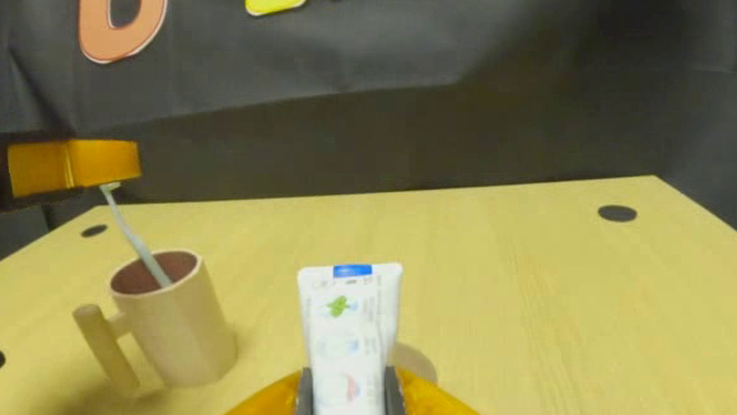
I'm checking: the coaster @ (416, 357) further than 59 centimetres from the camera? Yes or no?
No
which one closer to camera, the wooden table @ (583, 311) or the white toothpaste tube @ (351, 325)?
The white toothpaste tube
closer one? the spot at pixel (37, 60) / the spot at pixel (497, 22)
The spot at pixel (497, 22)
